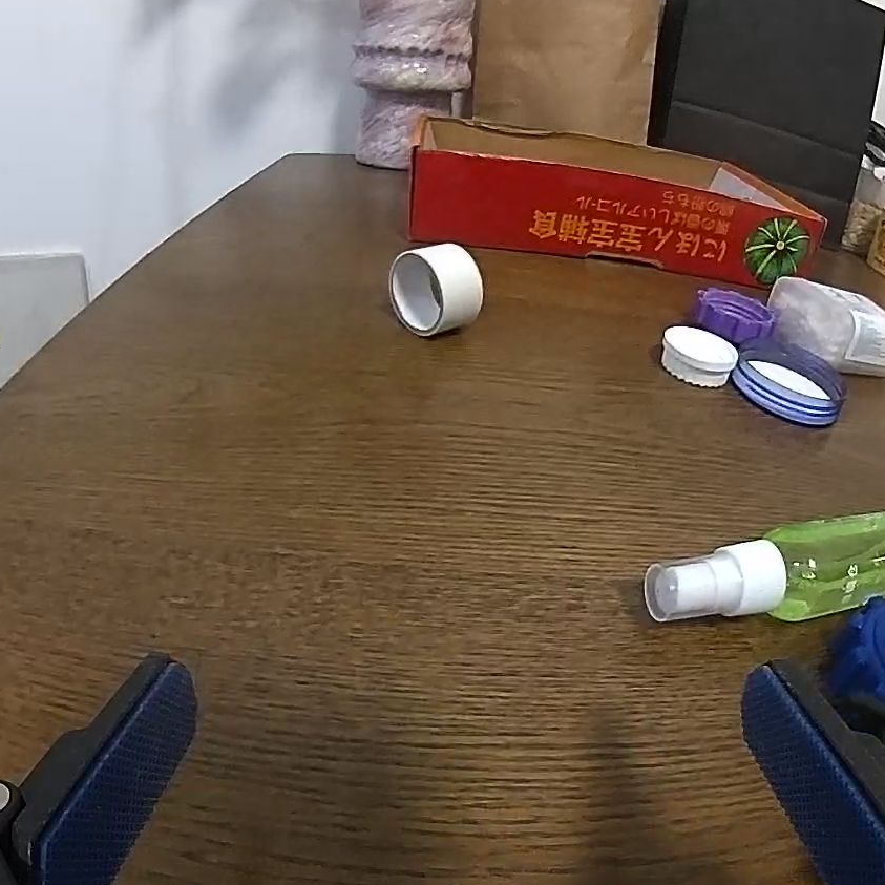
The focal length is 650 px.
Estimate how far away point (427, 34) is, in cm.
53.7
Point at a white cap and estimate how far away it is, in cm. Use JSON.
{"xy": [742, 581], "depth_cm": 17.8}
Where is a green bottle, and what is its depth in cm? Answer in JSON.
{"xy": [806, 570], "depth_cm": 18.0}
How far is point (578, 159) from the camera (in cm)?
59.7
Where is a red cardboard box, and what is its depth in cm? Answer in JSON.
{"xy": [485, 187], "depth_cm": 41.0}
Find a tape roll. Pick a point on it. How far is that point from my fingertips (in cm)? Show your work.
Where the fingertips would meet: at (467, 640), depth ≈ 13.1 cm
Tape roll: at (433, 287), depth ≈ 31.2 cm
Ahead = object depth − fingertip depth = 31.2 − 13.1 = 18.1 cm
Right of the fingertips ≈ -1.7 cm
Down from the fingertips ≈ -12.6 cm
Total distance = √(ahead² + right² + down²) = √(18.1² + (-1.7)² + (-12.6)²) = 22.1 cm
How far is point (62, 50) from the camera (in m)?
0.597
